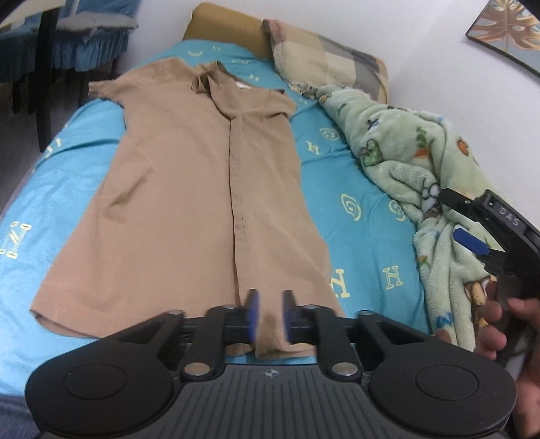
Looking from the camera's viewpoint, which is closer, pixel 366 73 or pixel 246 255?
pixel 246 255

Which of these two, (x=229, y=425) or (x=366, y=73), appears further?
(x=366, y=73)

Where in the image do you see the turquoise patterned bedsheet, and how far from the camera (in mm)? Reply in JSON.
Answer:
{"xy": [358, 176], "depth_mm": 616}

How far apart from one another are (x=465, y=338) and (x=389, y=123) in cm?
54.7

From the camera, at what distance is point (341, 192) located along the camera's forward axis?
0.516 m

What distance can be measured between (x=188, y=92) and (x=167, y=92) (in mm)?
54

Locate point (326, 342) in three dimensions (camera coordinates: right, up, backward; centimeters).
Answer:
(1.7, -3.5, -7.4)

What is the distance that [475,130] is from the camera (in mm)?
681

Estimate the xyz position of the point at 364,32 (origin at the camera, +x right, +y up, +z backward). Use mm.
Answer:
(490, 1062, -939)

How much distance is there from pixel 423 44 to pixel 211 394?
5.474 feet

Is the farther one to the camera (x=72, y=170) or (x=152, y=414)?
(x=72, y=170)

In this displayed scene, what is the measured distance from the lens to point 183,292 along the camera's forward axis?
0.222 metres

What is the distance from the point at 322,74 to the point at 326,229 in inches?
32.06

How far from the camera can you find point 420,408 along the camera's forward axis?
3.9cm

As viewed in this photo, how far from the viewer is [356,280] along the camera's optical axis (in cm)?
36.7

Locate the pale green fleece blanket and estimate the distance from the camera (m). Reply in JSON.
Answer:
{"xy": [422, 162], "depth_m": 0.557}

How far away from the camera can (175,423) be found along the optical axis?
38mm

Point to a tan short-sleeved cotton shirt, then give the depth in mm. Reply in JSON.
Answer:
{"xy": [189, 189], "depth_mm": 297}

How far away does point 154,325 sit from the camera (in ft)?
0.270

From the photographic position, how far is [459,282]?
378 mm
